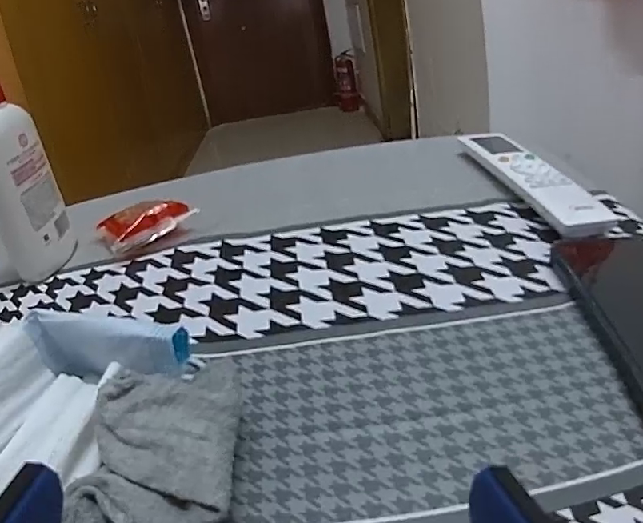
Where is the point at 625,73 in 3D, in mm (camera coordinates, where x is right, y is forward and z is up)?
(877, 1135, 560)

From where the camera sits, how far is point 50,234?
351 mm

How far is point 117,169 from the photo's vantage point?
6.077ft

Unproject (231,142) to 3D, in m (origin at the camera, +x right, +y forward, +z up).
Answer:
(-0.598, 3.262, 0.823)

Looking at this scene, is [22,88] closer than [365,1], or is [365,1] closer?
[22,88]

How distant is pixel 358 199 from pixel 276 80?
3.531 m

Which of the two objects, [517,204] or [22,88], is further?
[22,88]

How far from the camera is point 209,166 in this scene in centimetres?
288.3

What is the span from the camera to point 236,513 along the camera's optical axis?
0.164 metres

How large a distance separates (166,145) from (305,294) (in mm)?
2511

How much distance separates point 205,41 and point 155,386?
3.773 m

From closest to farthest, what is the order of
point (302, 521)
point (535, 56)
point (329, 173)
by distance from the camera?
point (302, 521), point (329, 173), point (535, 56)

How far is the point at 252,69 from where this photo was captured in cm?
356.6

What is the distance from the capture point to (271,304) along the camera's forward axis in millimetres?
278

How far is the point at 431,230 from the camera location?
32.9 cm

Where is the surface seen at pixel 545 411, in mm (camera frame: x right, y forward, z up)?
(97, 187, -60)

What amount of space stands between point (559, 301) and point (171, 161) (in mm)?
2614

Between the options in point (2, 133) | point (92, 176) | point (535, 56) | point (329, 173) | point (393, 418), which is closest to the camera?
point (393, 418)

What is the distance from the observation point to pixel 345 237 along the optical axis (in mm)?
335

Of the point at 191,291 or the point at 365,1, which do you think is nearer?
the point at 191,291

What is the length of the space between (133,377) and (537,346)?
0.185 m

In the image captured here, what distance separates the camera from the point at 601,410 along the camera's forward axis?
0.594ft

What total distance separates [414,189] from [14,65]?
1310 millimetres
